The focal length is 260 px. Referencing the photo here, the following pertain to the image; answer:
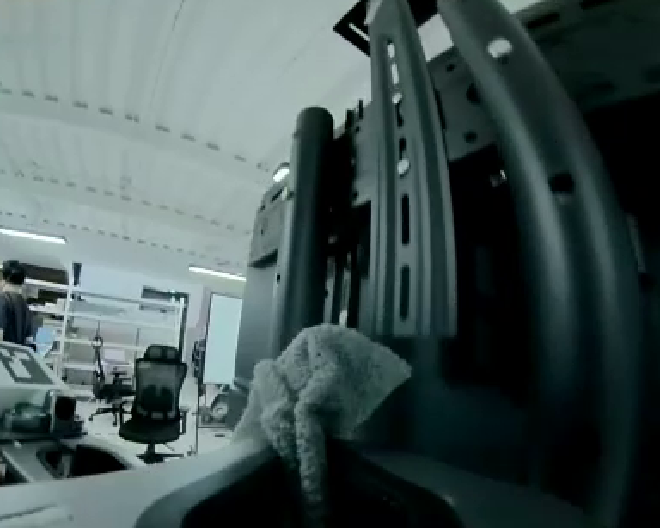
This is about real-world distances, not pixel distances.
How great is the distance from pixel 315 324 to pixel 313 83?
192.5 cm

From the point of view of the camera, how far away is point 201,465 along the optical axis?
2.40 inches

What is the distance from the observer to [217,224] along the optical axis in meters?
3.640

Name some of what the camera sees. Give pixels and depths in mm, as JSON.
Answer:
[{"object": "grey cloth", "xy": [313, 382], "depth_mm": 86}]

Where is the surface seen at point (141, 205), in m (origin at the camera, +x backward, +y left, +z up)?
(-3.006, 2.507, 0.870)

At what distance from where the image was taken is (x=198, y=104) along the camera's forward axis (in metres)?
1.738

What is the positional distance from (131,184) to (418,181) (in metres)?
3.515

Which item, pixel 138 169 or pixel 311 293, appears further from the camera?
pixel 138 169

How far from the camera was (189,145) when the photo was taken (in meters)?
2.083

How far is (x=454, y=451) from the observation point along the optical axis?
164 mm

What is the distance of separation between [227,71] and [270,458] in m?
2.100

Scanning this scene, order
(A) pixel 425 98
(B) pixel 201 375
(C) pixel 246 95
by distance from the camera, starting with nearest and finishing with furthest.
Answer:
(A) pixel 425 98 < (C) pixel 246 95 < (B) pixel 201 375

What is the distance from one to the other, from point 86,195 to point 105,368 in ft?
8.059

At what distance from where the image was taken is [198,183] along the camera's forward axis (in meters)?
2.685

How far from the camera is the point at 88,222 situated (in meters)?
3.320

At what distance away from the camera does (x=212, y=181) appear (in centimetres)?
266.3

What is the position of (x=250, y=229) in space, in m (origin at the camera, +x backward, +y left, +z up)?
(-3.768, 1.181, 0.531)

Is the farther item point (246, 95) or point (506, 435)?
point (246, 95)
